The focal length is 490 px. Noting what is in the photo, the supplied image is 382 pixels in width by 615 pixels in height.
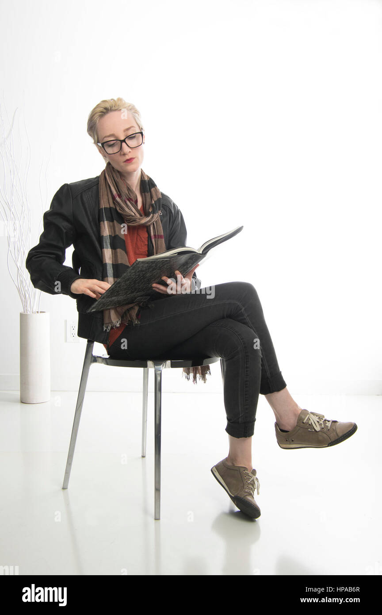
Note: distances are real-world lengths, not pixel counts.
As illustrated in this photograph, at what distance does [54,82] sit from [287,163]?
1359mm

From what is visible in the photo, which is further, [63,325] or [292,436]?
[63,325]

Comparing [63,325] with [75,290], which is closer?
[75,290]

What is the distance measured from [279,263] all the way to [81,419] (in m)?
1.36

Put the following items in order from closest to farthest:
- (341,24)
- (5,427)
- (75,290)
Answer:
(75,290)
(5,427)
(341,24)

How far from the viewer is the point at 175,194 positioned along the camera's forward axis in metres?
2.76

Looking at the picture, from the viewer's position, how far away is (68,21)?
8.77 feet

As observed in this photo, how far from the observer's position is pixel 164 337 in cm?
130

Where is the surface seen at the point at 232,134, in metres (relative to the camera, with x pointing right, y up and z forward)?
(0.23, 0.96, 2.72)

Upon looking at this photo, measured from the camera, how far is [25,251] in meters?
2.63

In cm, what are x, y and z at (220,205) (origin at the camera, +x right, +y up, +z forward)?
(17, 57, 275)

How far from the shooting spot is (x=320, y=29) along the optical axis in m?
2.68

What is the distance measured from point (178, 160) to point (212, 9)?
0.83 m

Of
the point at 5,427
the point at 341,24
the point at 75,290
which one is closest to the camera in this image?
the point at 75,290

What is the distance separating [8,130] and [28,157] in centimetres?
18

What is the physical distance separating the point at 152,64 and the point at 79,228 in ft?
5.58

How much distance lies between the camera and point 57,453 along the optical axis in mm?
1800

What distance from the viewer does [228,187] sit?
9.01 ft

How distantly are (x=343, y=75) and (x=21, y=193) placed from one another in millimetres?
1887

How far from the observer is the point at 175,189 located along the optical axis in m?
2.75

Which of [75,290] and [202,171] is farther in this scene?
[202,171]

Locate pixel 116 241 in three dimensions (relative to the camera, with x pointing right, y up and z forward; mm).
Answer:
(-215, 189, 1415)

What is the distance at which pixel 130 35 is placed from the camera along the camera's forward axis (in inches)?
106
